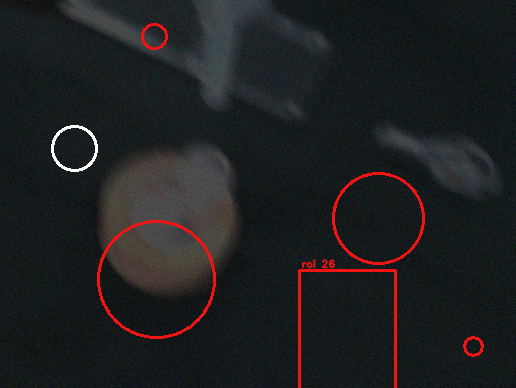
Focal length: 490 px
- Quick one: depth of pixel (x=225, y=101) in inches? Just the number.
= 15.1
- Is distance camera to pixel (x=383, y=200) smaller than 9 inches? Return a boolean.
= false
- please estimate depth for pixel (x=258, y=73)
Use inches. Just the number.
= 16.1
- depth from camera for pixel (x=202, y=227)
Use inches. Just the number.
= 11.3
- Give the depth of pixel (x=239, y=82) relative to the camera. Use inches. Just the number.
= 15.7
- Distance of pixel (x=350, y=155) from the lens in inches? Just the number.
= 15.7
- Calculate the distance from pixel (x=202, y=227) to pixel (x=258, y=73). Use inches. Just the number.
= 6.9
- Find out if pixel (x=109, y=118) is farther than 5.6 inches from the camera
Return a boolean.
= true
